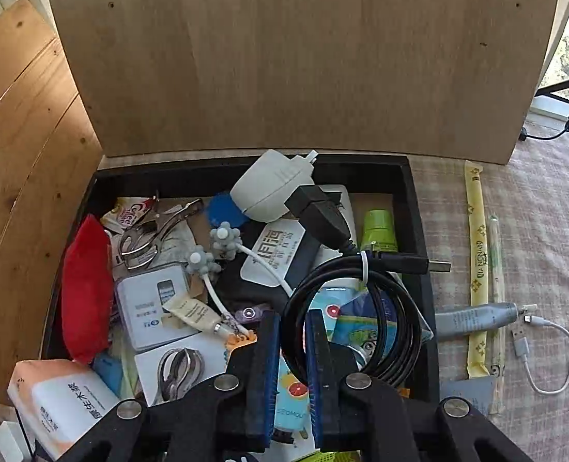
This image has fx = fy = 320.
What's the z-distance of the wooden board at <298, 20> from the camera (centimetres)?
25.1 cm
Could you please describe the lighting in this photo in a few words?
Bright, soft daylight
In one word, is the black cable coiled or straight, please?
Coiled
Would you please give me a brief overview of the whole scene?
A dark tray full of assorted small items, including a red pouch, metal clips, a tube and cables, sits on a cloth-covered surface in front of a wooden panel. To its right lie a long yellow packet, a grey-blue object and a white cable. The black jaws of a gripper reach in from the bottom edge.
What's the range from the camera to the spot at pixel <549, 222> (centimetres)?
29.2 cm
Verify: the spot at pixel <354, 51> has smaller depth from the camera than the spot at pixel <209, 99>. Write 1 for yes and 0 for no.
1
